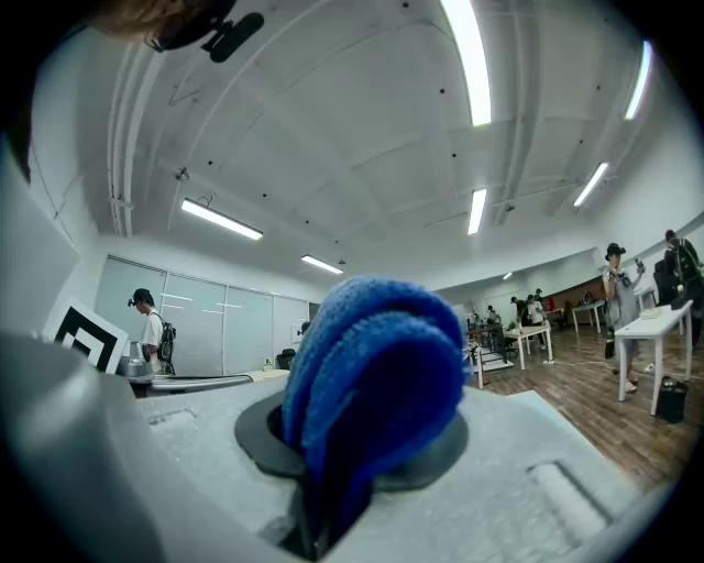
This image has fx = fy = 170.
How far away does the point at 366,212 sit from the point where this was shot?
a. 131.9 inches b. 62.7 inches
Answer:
a
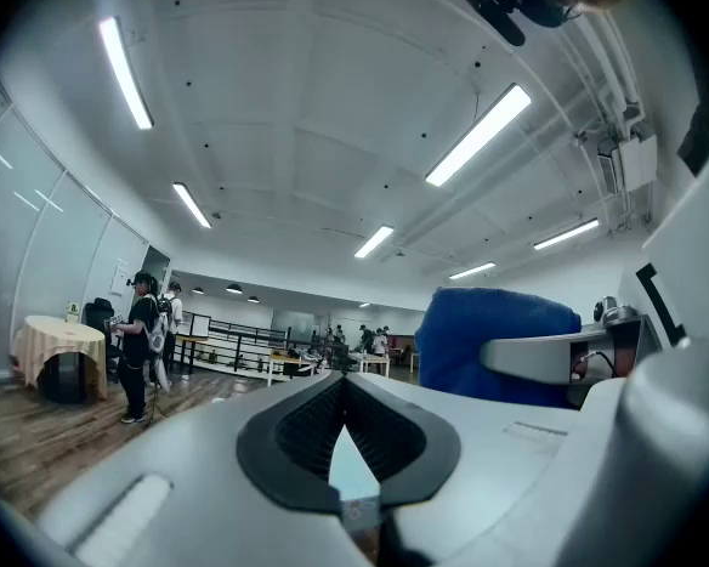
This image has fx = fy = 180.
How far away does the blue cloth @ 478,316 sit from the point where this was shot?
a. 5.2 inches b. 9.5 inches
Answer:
a
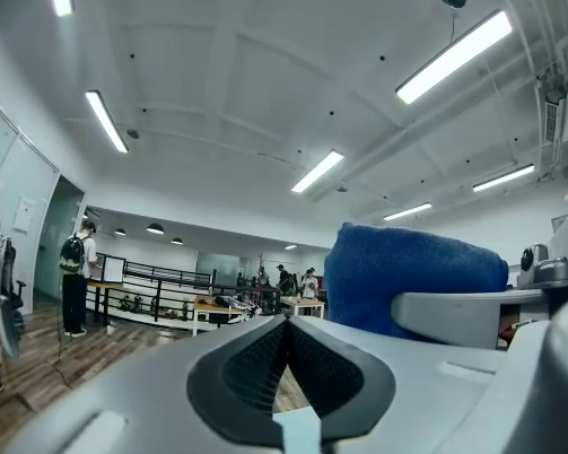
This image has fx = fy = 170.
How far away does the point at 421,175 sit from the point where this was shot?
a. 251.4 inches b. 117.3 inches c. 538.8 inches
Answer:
b
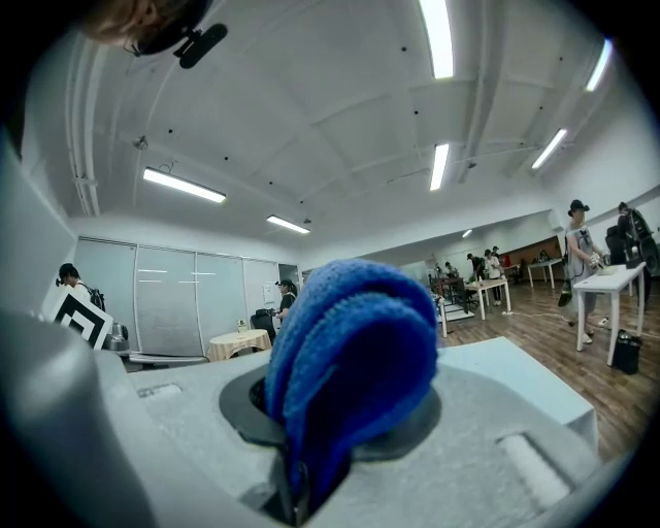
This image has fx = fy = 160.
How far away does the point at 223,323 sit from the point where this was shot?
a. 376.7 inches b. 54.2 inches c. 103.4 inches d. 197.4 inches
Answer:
c
